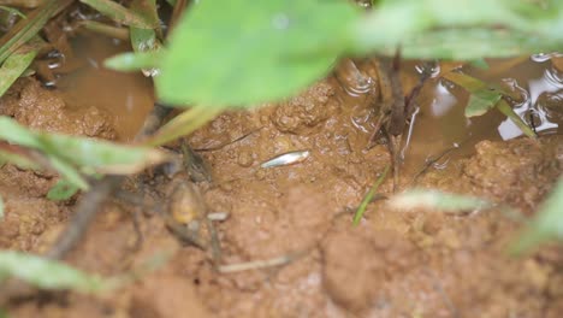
**Question:** How wide does the hand have to open to take the mud clump seen at 363,266?
**Answer:** Somewhere near 46 millimeters.

**Question:** How wide does the hand have to open to take the dried leaf seen at 437,201?
**Answer:** Somewhere near 9 millimeters.

**Question:** How wide does the hand have to open to take the small root seen at 259,264?
**Answer:** Somewhere near 4 millimeters.

**Question:** From this vantage point, how far off is the dried leaf seen at 437,201?
**Answer:** It's 426 millimeters away.

